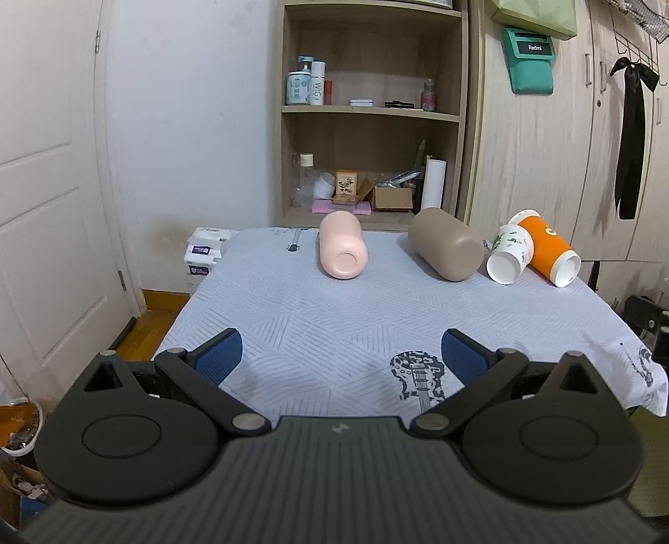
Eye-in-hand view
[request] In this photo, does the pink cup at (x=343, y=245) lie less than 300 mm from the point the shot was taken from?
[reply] no
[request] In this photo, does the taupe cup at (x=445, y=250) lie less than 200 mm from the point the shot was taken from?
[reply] no
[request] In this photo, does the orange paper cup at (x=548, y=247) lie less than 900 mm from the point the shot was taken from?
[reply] yes
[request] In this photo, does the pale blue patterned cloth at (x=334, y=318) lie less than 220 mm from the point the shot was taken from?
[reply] no
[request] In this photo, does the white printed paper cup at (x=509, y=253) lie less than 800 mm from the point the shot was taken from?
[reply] yes
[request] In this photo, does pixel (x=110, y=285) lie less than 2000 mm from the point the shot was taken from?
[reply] yes
